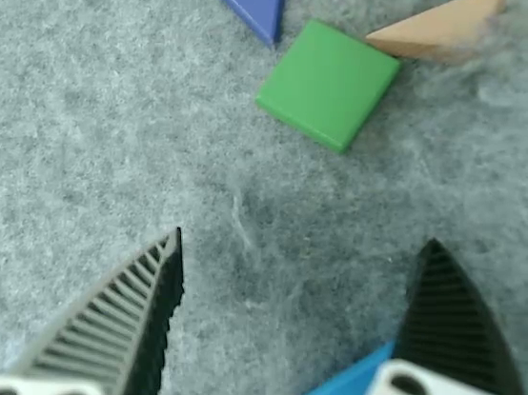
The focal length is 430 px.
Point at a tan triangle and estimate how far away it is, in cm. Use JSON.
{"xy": [447, 26], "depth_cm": 13.8}
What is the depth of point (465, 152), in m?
0.14
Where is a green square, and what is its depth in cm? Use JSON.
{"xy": [330, 84], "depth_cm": 14.3}
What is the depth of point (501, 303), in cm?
12.8
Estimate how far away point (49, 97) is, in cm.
18.2
